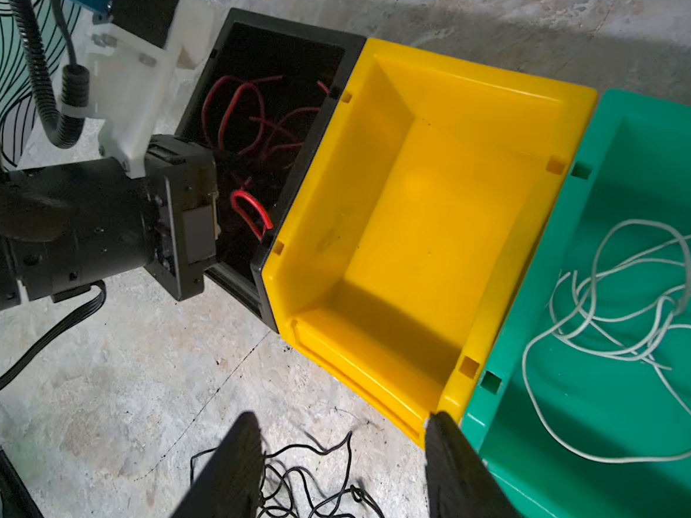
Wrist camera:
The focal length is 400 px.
1. If this image were displayed normally, would the part of the yellow bin @ (462, 178) show up on the right or left half?
right
2. Would the centre of the photo get closer to the yellow bin @ (462, 178) if the yellow bin @ (462, 178) were nudged slightly rightward?
no
